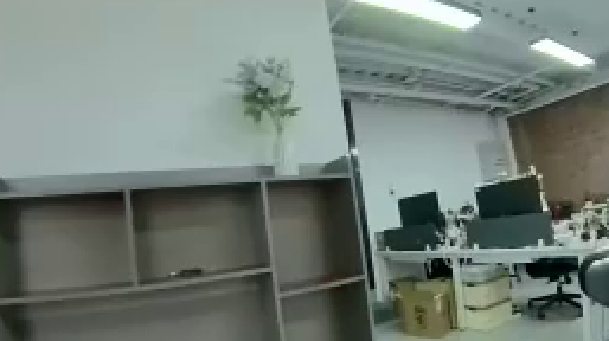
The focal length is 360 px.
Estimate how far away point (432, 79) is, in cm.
476.1
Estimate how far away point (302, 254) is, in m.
1.03
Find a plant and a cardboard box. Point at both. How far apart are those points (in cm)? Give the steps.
Plant: pixel (264, 81), depth ≈ 85.6 cm
Cardboard box: pixel (420, 304), depth ≈ 366.8 cm
Gap across the image ≈ 196.2 cm
Depth gap = 366.8 - 85.6 = 281.2 cm
Total distance = √(gap across the image² + depth gap²) = √(196.2² + 281.2²) = 342.9 cm
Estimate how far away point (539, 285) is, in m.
4.00
